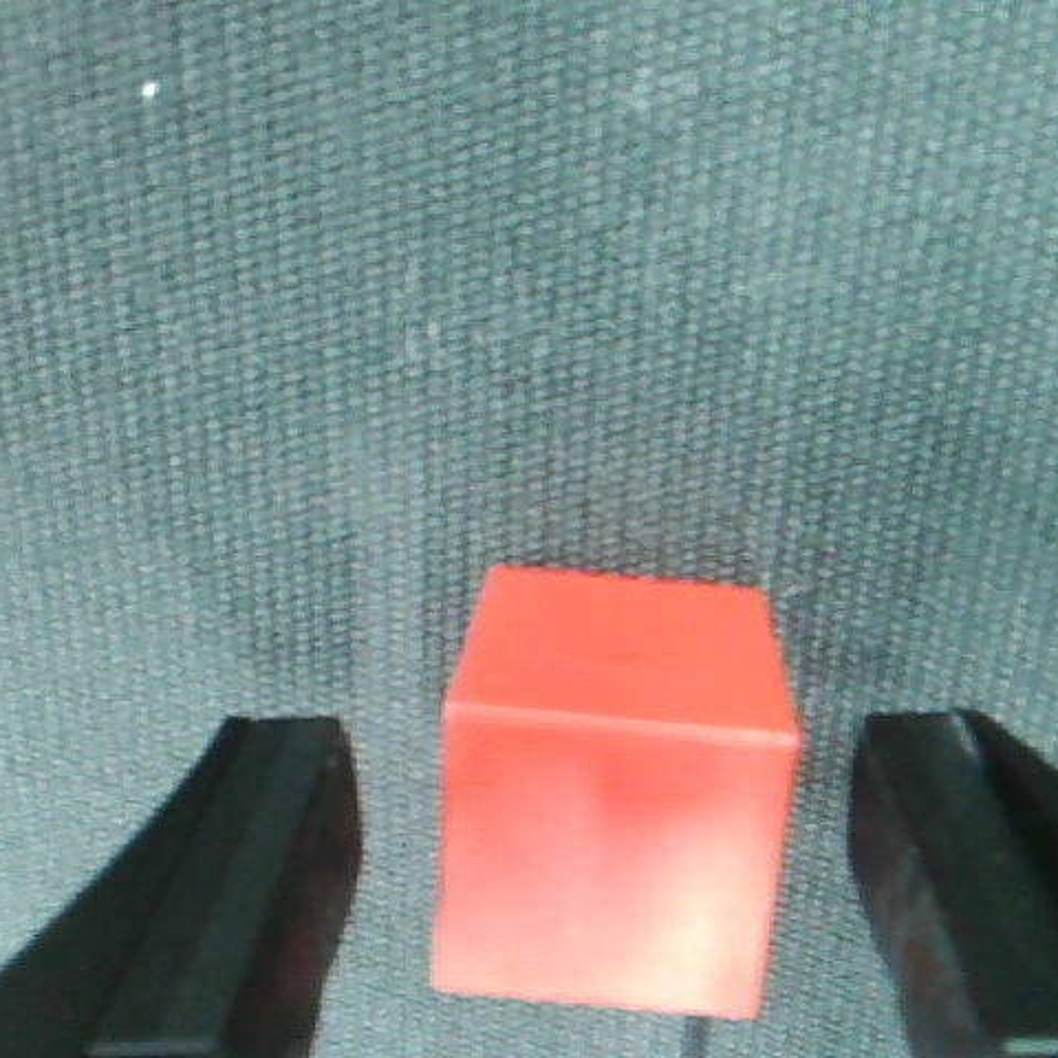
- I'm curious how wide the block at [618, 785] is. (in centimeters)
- roughly 3.3 cm
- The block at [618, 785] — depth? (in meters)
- roughly 0.102 m
